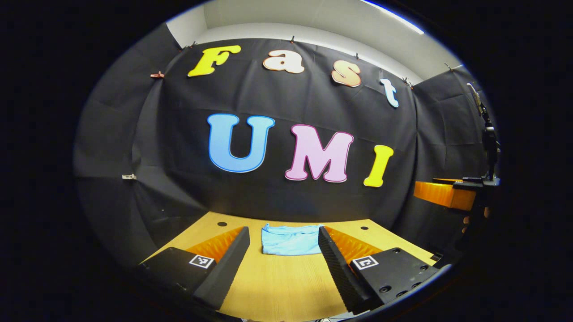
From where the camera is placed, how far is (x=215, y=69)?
1.940 feet

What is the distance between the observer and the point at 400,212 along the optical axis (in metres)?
0.799

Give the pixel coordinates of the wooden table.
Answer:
(277, 286)

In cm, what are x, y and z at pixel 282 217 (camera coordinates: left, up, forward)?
(4.1, -35.2, 79.8)

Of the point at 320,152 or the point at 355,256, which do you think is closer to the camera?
the point at 355,256

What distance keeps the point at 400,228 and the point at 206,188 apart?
1334 mm

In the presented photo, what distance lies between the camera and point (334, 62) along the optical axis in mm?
663

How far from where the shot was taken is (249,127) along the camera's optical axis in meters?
0.664

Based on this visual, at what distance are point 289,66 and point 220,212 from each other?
1073 millimetres

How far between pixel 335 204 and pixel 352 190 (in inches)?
5.46

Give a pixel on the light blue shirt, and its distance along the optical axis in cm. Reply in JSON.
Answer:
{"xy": [291, 240], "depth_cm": 62.1}

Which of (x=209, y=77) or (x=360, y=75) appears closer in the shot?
(x=209, y=77)

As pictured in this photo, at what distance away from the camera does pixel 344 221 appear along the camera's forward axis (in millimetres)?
856

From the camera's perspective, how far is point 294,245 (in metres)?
0.571

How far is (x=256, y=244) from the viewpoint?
1.774 feet

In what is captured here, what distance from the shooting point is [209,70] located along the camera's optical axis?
0.582m

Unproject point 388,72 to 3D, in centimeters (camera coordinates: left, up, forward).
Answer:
(-75.6, 79.3, 66.6)

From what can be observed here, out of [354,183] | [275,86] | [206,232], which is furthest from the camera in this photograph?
[354,183]

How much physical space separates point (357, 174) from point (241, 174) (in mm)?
632
